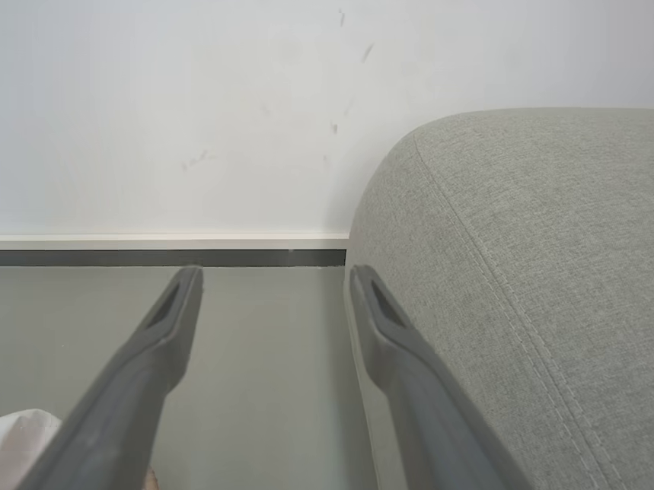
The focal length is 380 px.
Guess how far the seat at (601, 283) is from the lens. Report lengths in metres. 0.183
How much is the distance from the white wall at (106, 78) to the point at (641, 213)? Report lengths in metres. 0.513
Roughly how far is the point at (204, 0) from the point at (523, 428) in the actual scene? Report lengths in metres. 0.458
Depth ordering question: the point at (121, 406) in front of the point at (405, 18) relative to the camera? yes
